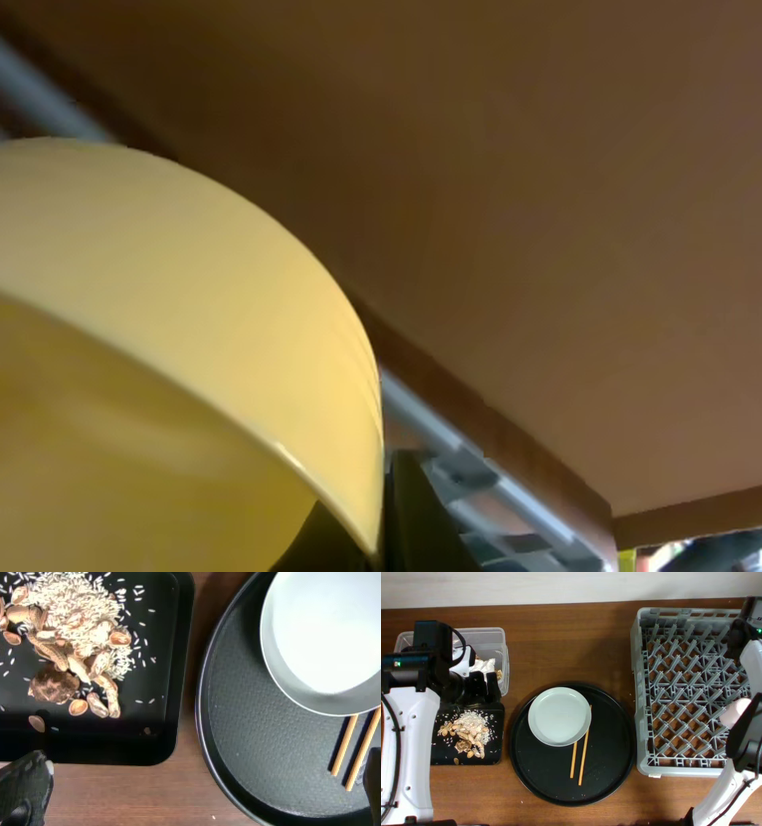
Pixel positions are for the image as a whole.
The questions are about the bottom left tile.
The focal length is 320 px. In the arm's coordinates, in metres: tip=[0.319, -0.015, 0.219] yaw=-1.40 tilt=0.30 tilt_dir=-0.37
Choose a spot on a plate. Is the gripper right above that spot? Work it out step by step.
Plate: at (349, 617)
Going straight down, the gripper lands at: (172, 642)
Gap right in the picture ≈ 0.186 m
Gap up in the picture ≈ 0.023 m
Picture right, in the arm's axes = (cos(yaw), sin(yaw)) = (cos(-1.40), sin(-1.40)) = (0.170, -0.985)
Picture up, in the arm's axes = (-sin(yaw), cos(yaw)) = (0.985, 0.170)
Move = gap right × picture right + gap up × picture up = 0.186 × (0.170, -0.985) + 0.023 × (0.985, 0.170) = (0.054, -0.179) m
Goal = tip + move = (0.319, -0.015) + (0.054, -0.179) = (0.373, -0.194) m
Length of the move = √(0.054² + (-0.179)²) = 0.187 m
Lined up (within 0.02 m)? 0.187 ≥ 0.02, so no
